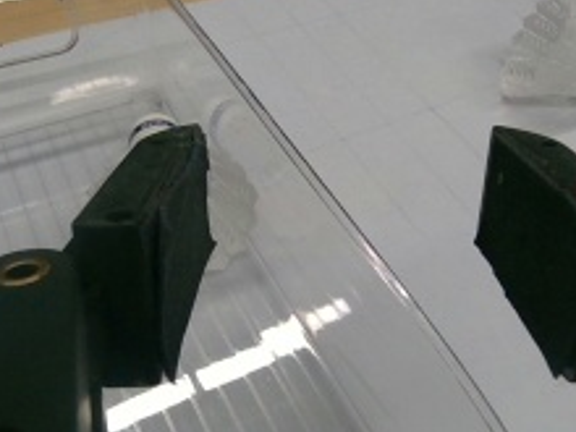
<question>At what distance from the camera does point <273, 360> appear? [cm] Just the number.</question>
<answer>22</answer>
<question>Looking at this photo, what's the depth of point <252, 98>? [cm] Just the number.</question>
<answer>20</answer>
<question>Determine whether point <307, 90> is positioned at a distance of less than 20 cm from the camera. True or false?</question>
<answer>False</answer>
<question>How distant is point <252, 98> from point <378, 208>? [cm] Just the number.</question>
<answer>10</answer>
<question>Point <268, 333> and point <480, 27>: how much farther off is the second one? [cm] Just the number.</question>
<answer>15</answer>
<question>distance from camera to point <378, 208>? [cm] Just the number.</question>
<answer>27</answer>
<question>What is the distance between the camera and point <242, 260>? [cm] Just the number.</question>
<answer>25</answer>
